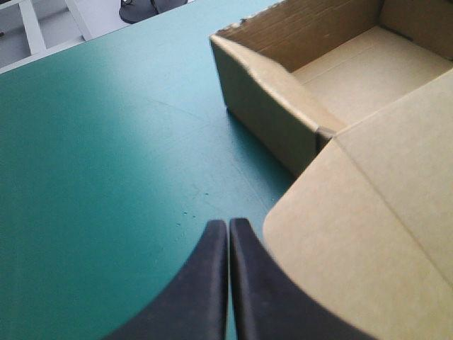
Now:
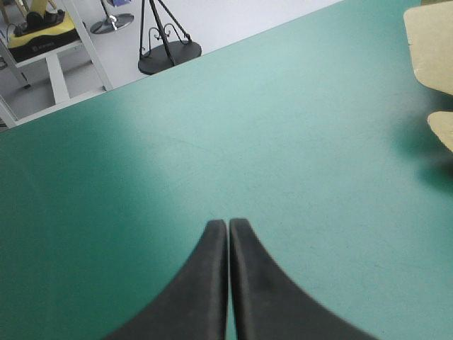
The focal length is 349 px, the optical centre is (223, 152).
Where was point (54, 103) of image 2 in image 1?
[29, 54]
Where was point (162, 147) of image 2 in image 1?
[142, 110]
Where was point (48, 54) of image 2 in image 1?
[21, 0]
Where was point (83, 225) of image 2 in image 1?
[56, 196]
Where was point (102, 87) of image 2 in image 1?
[81, 37]
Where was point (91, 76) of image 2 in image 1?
[69, 24]
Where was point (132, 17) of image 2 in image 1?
out of view
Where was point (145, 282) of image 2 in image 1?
[124, 260]
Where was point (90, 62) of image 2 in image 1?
[66, 9]
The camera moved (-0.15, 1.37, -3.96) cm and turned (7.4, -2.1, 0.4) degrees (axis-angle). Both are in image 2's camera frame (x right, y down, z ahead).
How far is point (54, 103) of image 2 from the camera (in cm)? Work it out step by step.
In image 1: (29, 54)
Lens distortion: small
With the camera's turn undone = (29, 54) rotated by (-7.4, 2.1, -0.4) degrees = (50, 104)
Disparity in x = 50 − 54 = -4 px, too small to triangulate
Estimated depth ≈ 276.6 cm
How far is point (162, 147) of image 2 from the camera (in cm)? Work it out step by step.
In image 1: (142, 110)
Lens distortion: small
With the camera's turn undone = (142, 110) rotated by (-7.4, 2.1, -0.4) degrees = (156, 156)
Disparity in y = 156 − 147 = 9 px, too small to triangulate
Estimated depth ≈ 54.1 cm
